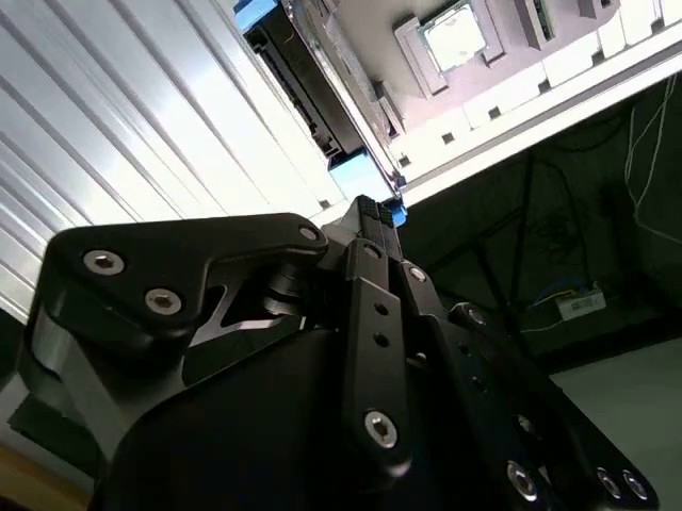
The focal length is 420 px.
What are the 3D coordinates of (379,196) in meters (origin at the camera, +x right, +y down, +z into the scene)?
(0.019, -0.027, 0.200)

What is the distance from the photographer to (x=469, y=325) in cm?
11.5

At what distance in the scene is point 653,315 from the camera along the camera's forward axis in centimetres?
154.2

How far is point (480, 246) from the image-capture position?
1360 millimetres

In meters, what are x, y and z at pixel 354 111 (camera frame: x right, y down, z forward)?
(0.006, -0.063, 0.185)

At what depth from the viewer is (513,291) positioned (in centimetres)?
112.8

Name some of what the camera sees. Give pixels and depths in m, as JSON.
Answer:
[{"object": "disk", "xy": [309, 92], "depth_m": 0.177}]

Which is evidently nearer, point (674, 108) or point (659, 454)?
point (674, 108)

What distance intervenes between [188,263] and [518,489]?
69 mm

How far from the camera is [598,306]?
1494mm

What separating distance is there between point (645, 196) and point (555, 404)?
4.949ft

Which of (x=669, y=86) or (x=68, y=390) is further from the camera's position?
(x=669, y=86)

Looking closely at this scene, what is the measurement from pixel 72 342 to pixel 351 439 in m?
0.049

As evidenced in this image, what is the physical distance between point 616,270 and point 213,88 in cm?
153.7

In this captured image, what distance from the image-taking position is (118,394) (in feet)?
0.217

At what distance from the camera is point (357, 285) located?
0.097 meters

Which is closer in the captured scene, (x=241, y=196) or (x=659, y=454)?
(x=241, y=196)

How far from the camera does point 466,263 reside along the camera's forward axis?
1.394 metres
